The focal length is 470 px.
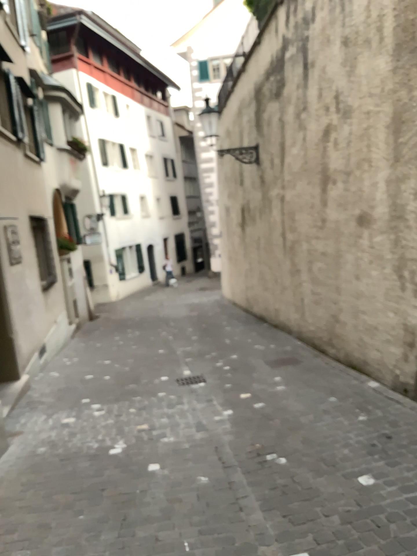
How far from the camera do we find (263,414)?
4352mm

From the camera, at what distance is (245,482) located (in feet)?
10.2

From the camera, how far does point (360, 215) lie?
4621 mm

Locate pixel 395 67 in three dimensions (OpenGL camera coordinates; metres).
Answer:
(1.57, 1.77, -3.98)

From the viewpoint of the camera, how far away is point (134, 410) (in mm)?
4938

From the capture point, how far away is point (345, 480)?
2.95 m

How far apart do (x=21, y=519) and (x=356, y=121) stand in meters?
4.25

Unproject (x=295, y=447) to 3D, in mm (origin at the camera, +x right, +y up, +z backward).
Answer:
(645, -1282, -3531)

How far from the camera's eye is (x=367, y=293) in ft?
15.3

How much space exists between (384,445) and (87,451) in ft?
7.67

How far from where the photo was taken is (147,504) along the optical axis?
2.96 m

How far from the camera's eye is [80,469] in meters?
3.56

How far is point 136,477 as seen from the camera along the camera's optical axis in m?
3.34

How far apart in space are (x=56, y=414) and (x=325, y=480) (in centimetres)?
307

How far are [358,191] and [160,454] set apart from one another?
119 inches

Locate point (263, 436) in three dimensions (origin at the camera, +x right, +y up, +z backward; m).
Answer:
(0.44, -1.31, -3.85)
